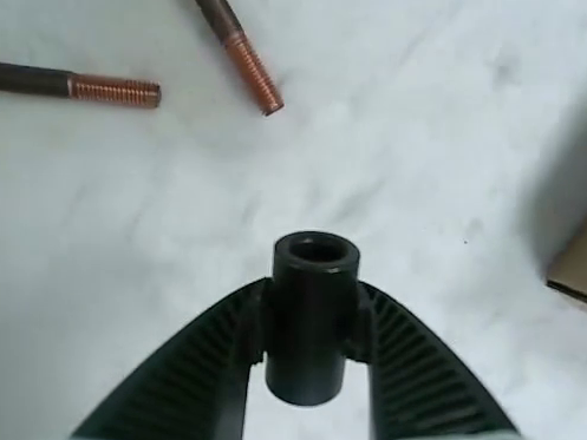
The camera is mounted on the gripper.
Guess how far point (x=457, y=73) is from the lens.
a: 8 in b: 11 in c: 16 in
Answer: a
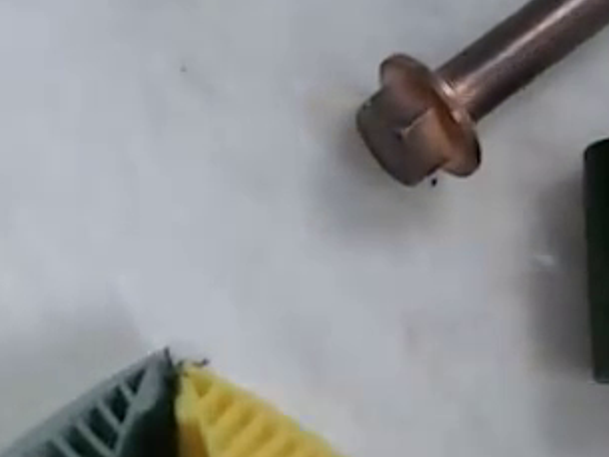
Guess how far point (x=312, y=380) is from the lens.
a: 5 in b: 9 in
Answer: a
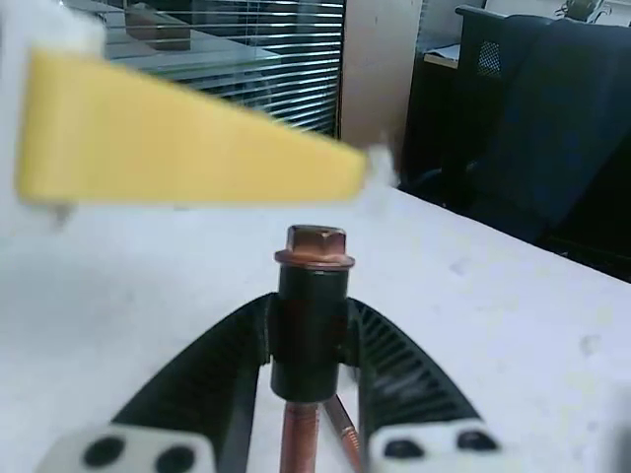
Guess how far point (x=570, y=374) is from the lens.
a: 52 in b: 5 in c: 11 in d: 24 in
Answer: c
